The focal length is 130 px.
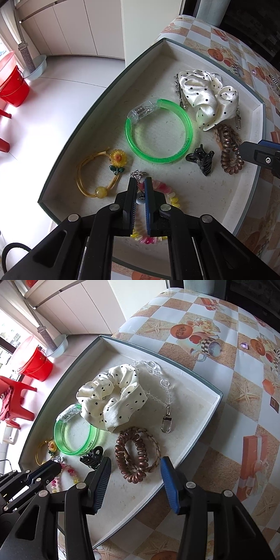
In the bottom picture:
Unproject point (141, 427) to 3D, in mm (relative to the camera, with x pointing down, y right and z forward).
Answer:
(10, 2, 168)

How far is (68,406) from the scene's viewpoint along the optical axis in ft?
0.670

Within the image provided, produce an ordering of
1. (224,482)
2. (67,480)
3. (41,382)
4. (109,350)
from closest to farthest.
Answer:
(224,482) → (67,480) → (109,350) → (41,382)

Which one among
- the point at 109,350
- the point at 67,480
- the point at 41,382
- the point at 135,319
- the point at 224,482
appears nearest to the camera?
the point at 224,482

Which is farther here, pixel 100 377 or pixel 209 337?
pixel 209 337

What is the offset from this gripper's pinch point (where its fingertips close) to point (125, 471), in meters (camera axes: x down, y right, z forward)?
(0.019, -0.014, 0.025)

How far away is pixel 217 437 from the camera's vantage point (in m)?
0.149

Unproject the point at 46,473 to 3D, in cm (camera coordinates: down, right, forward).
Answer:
(6.9, -12.4, 13.4)

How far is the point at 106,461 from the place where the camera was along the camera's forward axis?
11.1 centimetres

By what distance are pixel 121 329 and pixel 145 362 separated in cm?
13.0

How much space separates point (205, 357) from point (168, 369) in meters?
0.076

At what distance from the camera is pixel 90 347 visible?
190mm

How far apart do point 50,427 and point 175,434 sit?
212 millimetres

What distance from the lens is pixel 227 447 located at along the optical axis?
14.3cm

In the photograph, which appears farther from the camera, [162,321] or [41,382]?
[41,382]

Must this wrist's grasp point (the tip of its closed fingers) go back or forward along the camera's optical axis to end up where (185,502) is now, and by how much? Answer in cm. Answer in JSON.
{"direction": "back", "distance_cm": 6.5}

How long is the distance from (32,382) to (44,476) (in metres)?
1.668

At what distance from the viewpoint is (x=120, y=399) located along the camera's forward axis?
4.95 inches

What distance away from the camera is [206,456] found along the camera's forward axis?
0.147 meters

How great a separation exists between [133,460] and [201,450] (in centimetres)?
8.6

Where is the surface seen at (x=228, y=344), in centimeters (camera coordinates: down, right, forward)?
(-14.5, 16.8, 17.8)

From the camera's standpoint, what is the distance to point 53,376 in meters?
1.091

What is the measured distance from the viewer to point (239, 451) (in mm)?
137

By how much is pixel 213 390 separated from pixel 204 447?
0.070 meters

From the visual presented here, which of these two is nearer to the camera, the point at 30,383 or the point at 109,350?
the point at 109,350

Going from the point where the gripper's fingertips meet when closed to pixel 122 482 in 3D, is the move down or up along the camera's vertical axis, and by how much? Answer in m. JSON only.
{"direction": "down", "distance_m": 0.038}

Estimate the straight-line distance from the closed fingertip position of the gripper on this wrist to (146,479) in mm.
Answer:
43
